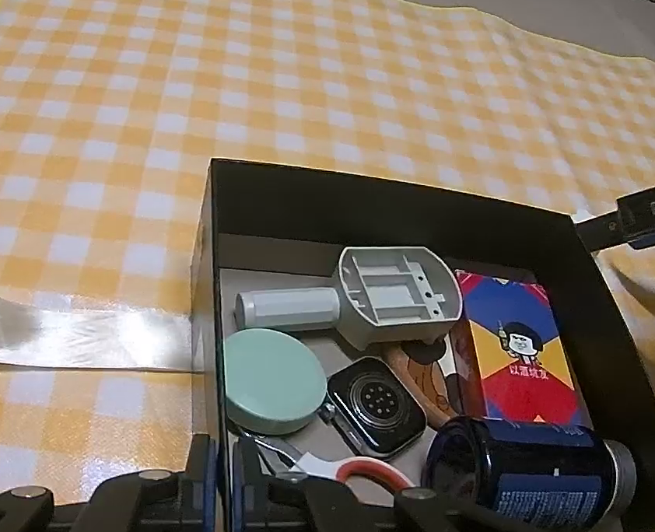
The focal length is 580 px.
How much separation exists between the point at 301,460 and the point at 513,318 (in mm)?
136

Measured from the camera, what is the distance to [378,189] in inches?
10.73

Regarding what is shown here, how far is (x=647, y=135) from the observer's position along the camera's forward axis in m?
0.549

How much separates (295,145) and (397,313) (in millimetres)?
154

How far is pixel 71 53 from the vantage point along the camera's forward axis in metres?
0.387

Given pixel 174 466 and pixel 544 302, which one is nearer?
pixel 174 466

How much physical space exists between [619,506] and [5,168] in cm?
36.5

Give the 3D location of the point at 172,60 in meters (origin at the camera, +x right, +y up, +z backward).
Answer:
(-0.112, 0.158, -0.411)

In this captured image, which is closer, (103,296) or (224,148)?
(103,296)

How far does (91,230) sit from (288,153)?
142 mm

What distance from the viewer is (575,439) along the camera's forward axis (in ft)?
0.733

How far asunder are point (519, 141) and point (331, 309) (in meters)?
0.292

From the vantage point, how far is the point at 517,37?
609 mm

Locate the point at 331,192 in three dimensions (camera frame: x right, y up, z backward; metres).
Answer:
(0.002, 0.034, -0.270)

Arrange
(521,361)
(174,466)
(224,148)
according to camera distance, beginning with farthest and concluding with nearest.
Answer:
(224,148) > (521,361) > (174,466)

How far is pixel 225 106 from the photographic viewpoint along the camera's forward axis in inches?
15.31

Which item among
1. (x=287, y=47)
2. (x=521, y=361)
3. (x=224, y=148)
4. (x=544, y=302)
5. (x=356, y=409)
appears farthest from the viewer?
(x=287, y=47)

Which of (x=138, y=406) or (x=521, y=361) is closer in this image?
(x=138, y=406)

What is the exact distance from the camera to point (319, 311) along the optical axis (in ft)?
0.883

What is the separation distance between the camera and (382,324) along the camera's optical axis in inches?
10.39

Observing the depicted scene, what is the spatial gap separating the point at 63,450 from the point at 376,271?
0.173 metres

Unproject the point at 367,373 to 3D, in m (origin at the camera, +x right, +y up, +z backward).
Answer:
(0.019, -0.049, -0.263)

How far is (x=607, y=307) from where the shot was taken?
27.2 centimetres
